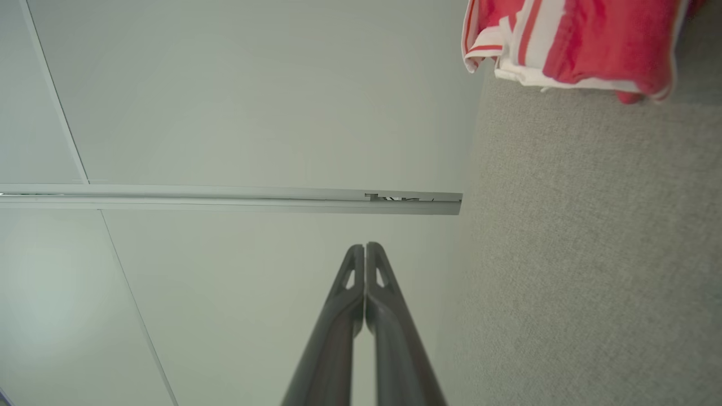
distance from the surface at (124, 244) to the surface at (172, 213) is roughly 21.0 centimetres
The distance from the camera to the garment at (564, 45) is 11.1 centimetres.
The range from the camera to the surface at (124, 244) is 81.3 centimetres.
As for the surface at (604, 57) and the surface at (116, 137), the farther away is the surface at (116, 137).
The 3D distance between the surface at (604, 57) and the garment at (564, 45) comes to 2.6 centimetres.
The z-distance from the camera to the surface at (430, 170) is 70.9 centimetres.
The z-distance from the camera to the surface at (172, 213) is 76.0 centimetres.
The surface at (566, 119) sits 18.4 centimetres from the camera.
